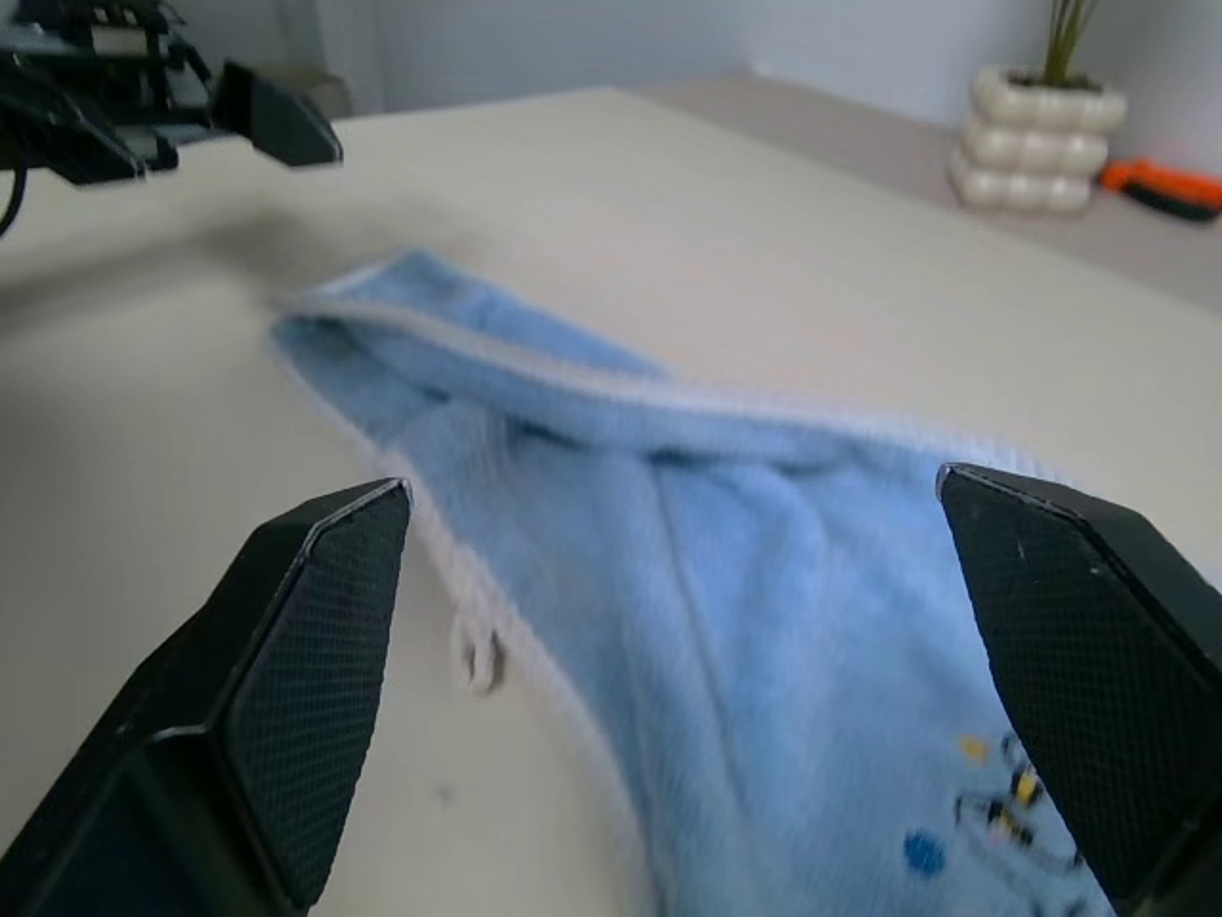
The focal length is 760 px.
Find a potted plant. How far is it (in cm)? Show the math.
Pixel: (1028, 153)
Endpoints: (975, 85), (1115, 128)
Size in the image = √((1115 − 975)² + (128 − 85)²) = 146 px
Physical size ≈ 9.6 cm
Distance from the camera = focal length × physical size ÷ size in the image = 760 × 9.6 ÷ 146 = 50.0 cm
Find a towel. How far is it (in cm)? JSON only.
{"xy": [718, 572], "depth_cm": 23.4}
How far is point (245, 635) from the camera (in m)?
0.062
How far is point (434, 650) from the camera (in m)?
0.217
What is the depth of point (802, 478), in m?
0.273
